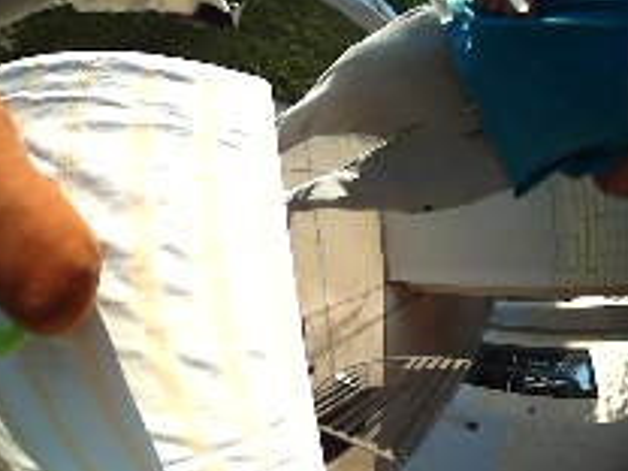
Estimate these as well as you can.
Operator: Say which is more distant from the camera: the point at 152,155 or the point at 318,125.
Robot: point at 318,125
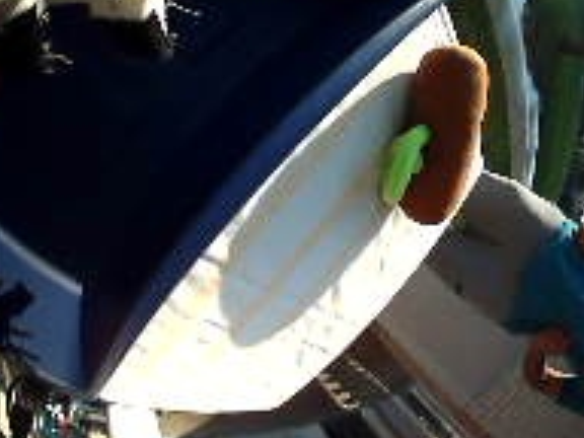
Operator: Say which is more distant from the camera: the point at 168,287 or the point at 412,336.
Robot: point at 412,336
